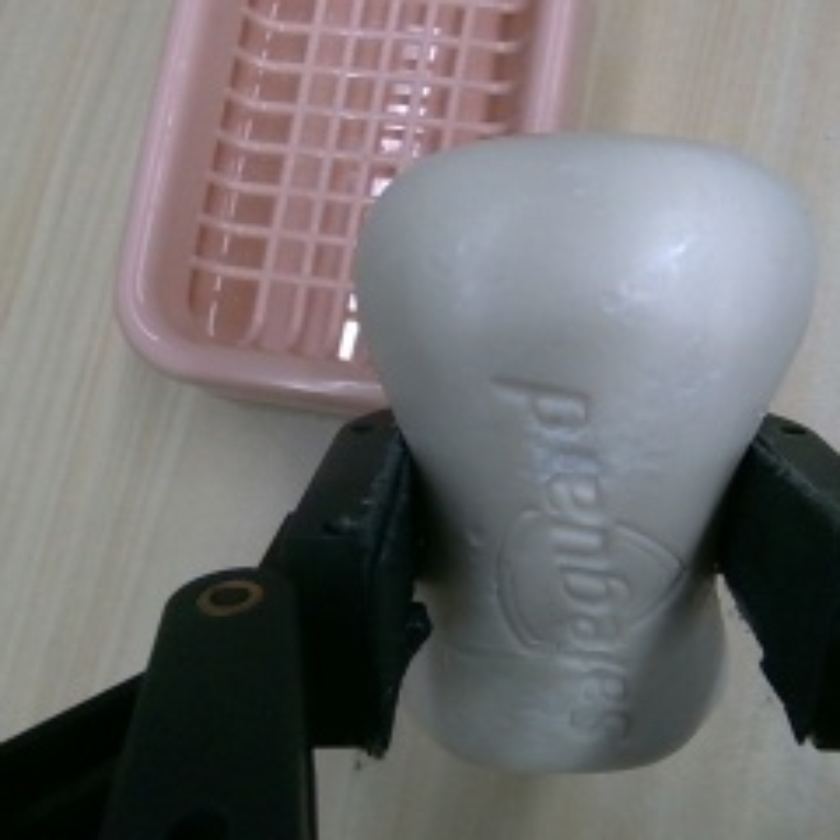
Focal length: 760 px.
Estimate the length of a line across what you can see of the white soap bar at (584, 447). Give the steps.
Real span ≈ 7.4 cm
Edge pixels: (584, 134), (584, 768)
Span in the image = 768 - 134 = 634 px
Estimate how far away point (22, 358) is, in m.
0.189
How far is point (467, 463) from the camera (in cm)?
8.3
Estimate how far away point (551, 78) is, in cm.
15.2
